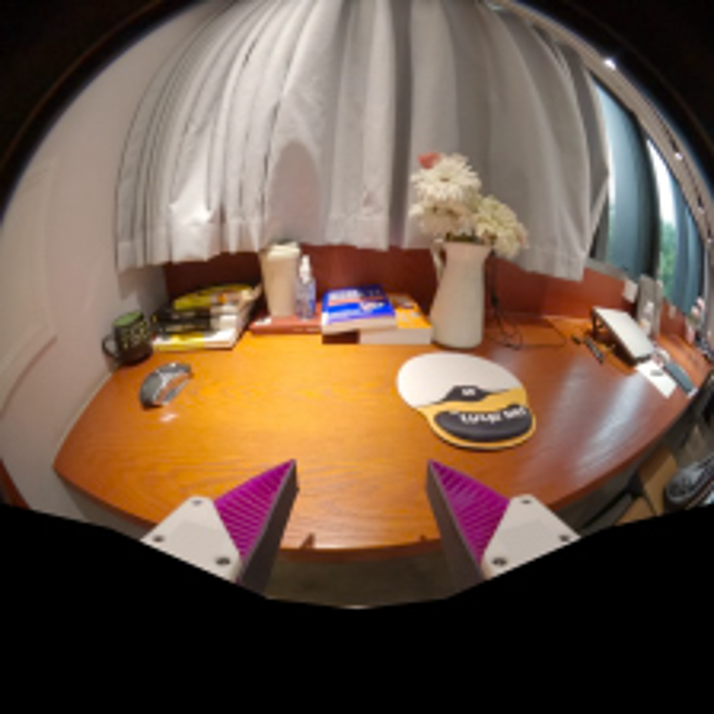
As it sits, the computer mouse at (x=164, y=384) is 3.5 cm tall.
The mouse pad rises 2.1 cm from the table.
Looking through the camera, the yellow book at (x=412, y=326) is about 55.8 cm away.
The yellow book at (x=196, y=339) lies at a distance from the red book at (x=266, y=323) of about 16.1 cm.
